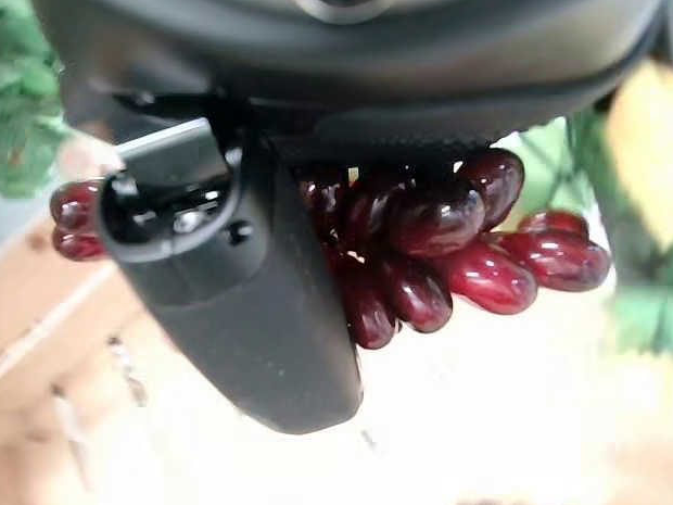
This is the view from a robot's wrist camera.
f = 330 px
So how far away from us is the spot at pixel 71,236 in this picture? (in millimetres) -> 96 mm
Checking: how far is the spot at pixel 480,294 from my camera right now? (in millimetres) -> 90 mm
Please tell me whether the spot at pixel 346,178 or the spot at pixel 612,300 is farther from the camera. -> the spot at pixel 612,300
What's the camera's distance to the spot at pixel 269,245? (in millimetres) -> 55 mm
distance camera the spot at pixel 415,134
(in millimetres) -> 66 mm
